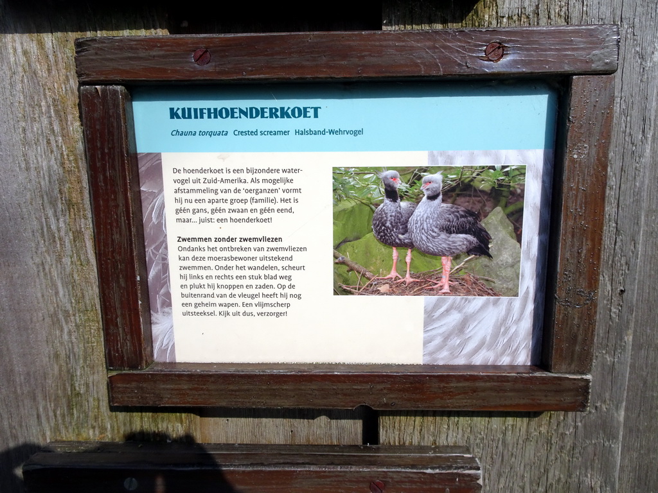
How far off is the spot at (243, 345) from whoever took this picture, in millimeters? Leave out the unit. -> 541
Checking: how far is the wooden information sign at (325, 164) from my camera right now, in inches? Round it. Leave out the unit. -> 20
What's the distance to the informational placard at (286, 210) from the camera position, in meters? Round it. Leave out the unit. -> 0.51
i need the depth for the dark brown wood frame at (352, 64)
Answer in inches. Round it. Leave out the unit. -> 19
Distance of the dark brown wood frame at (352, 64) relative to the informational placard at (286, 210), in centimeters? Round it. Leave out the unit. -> 15
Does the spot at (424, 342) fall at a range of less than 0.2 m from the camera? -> nope
